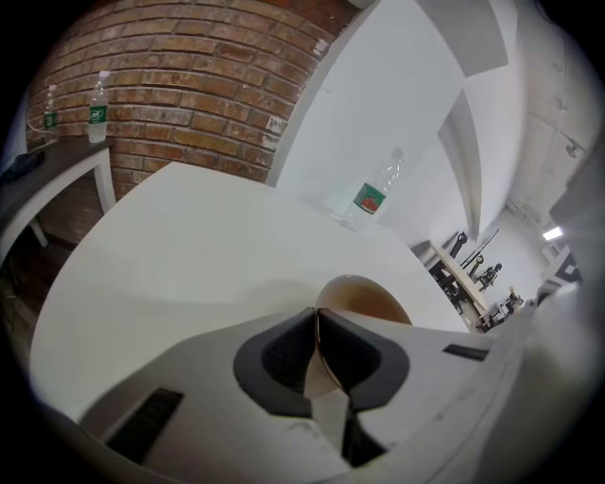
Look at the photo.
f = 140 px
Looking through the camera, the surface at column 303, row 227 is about 10.3 in away.
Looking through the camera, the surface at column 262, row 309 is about 4.8 in away.
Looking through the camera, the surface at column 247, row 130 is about 13.9 in away.
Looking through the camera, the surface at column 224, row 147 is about 14.3 in away.
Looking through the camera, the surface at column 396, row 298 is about 9.2 in away.
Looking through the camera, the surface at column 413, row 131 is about 12.0 in away.
